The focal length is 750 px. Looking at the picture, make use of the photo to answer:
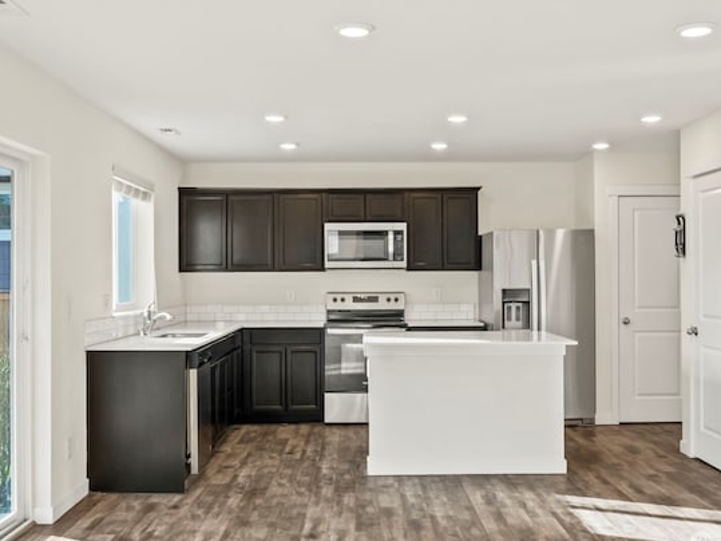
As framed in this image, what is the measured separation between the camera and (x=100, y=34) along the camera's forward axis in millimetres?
3369

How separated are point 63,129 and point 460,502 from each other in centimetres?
308

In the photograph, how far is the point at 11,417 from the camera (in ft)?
12.9

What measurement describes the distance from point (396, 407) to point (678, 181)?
3.51 meters

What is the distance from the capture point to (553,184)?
7202 millimetres

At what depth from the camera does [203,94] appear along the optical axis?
14.7 ft

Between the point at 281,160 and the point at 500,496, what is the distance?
3.87 metres

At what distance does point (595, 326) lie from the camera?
652 centimetres

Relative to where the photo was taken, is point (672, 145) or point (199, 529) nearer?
point (199, 529)

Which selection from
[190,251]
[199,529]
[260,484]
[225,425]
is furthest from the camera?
[190,251]

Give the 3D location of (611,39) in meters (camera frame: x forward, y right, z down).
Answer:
(3.41, 1.15, -1.06)

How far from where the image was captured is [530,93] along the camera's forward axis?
14.4 feet

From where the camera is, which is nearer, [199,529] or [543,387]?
[199,529]

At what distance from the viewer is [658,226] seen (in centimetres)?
659

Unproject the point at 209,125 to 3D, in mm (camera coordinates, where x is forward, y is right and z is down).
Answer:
(5365, -1073, -1031)

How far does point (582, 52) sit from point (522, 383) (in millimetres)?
2212

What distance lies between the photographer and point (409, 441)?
4.90m

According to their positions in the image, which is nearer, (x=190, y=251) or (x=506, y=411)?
(x=506, y=411)

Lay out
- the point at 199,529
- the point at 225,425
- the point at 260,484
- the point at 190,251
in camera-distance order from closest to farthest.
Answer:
1. the point at 199,529
2. the point at 260,484
3. the point at 225,425
4. the point at 190,251

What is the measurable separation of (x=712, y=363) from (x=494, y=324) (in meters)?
1.94

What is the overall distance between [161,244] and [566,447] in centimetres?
372

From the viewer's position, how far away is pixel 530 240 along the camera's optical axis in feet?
21.3

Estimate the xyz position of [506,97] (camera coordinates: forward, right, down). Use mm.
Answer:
(4495, 879, -1044)
